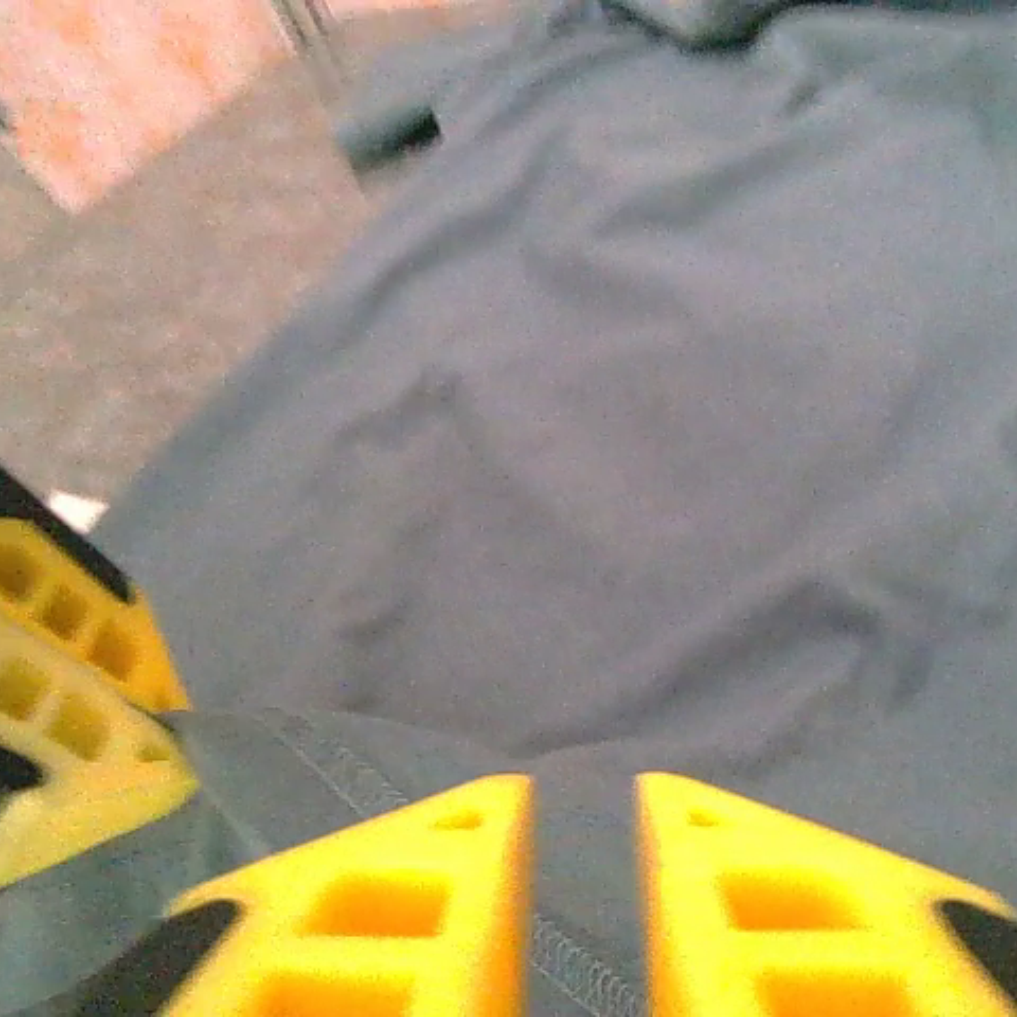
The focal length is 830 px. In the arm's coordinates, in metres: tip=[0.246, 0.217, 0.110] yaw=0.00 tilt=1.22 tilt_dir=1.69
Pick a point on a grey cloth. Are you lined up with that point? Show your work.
Grey cloth: at (761, 429)
Going straight down, the gripper lands at: (734, 1003)
Error right in the picture ≈ 0.027 m
Error up in the picture ≈ 0.155 m
Picture right, in the arm's axes = (cos(yaw), sin(yaw)) = (cos(0.00), sin(0.00)) = (1.000, 0.000)
Picture up, in the arm's axes = (-sin(yaw), cos(yaw)) = (0.000, 1.000)
Move = error right × picture right + error up × picture up = 0.027 × (1.000, 0.000) + 0.155 × (0.000, 1.000) = (0.027, 0.155) m
Goal = tip + move = (0.246, 0.217) + (0.027, 0.155) = (0.273, 0.372) m
Length of the move = √(0.027² + 0.155²) = 0.157 m
Lined up (within 0.02 m)? 0.157 ≥ 0.02, so no
